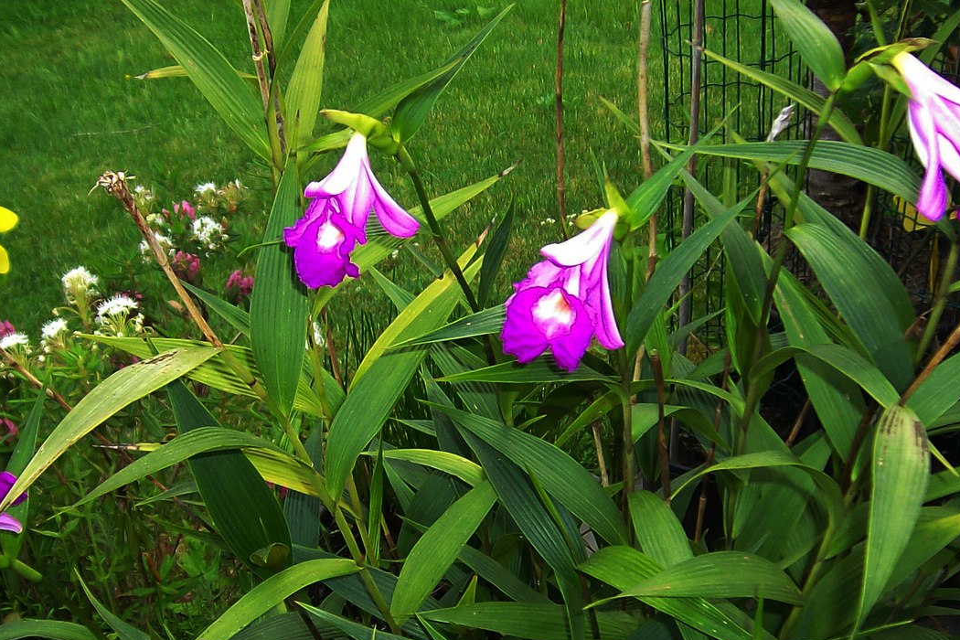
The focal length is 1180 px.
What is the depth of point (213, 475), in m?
0.676
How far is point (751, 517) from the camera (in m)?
0.774
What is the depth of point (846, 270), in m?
0.641
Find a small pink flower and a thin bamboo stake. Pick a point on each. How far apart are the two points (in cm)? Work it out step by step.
Small pink flower: pixel (565, 301), depth ≈ 58.2 cm
Thin bamboo stake: pixel (644, 116), depth ≈ 79.0 cm
Gap across the image ≈ 16.8 cm
Depth gap = 79.0 − 58.2 = 20.8 cm
Straight-line distance = √(gap across the image² + depth gap²) = √(16.8² + 20.8²) = 26.7 cm
